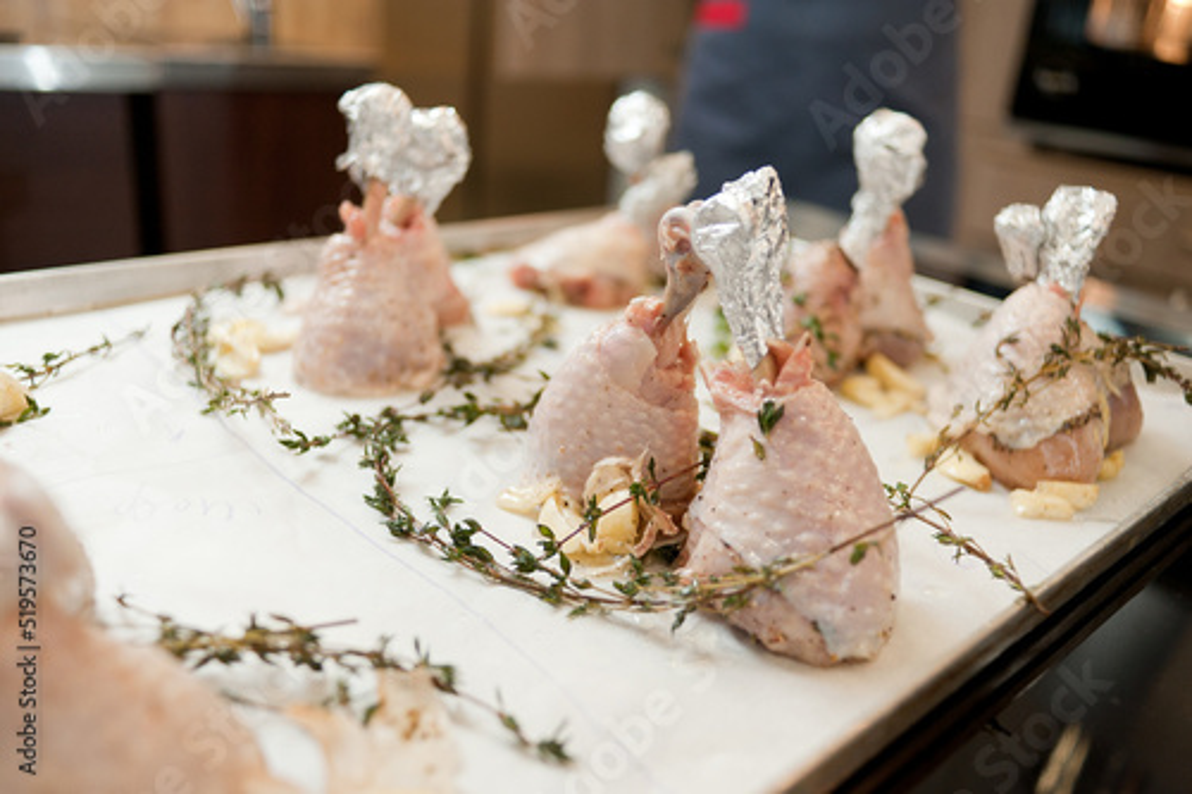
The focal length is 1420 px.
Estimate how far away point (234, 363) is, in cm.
51.6
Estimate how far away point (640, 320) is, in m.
0.43
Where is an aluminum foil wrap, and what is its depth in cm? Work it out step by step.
Position in the image: (747, 256)
Edges: (742, 177), (754, 366)
Apparent size = √((754 − 742)² + (366 − 177)²) = 189 px
True size ≈ 5.1 cm
Depth = focal length × true size ÷ apparent size = 1420 × 5.1 ÷ 189 = 38.3 cm
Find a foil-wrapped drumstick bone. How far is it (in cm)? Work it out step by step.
Position in the image: (785, 461)
Edges: (728, 184), (828, 661)
Apparent size = √((828 − 728)² + (661 − 184)²) = 487 px
True size ≈ 13.1 cm
Depth = focal length × true size ÷ apparent size = 1420 × 13.1 ÷ 487 = 38.2 cm
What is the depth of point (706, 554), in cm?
38.7
